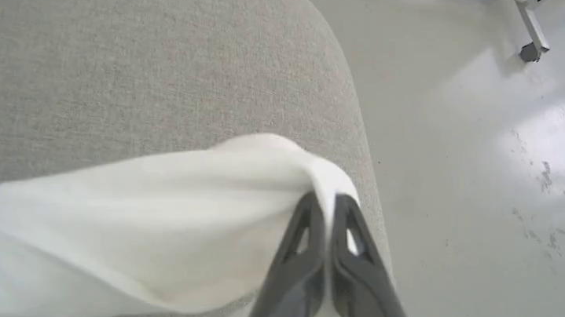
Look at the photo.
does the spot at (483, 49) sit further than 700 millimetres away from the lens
Yes.
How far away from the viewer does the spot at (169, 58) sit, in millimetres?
222 millimetres.
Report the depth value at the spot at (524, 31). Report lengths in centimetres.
117.6 centimetres.
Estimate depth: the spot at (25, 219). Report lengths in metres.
0.142 metres.
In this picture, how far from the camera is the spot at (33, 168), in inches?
6.5 inches.
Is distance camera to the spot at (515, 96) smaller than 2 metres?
Yes.
